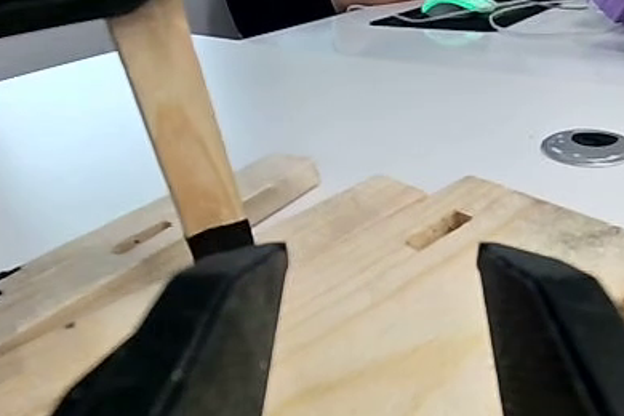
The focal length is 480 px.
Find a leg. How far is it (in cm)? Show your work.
Pixel: (180, 122)
Edges: (151, 136), (213, 114)
Span in pixels = sqrt((213 - 151)^2 + (136 - 114)^2) = 66 px
Real span: about 2.4 cm
Distance = focal length * real span / span in pixels = 480 * 2.4 / 66 = 17.5 cm
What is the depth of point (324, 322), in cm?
17.5
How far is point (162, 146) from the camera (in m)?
0.181
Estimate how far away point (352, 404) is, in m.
0.144
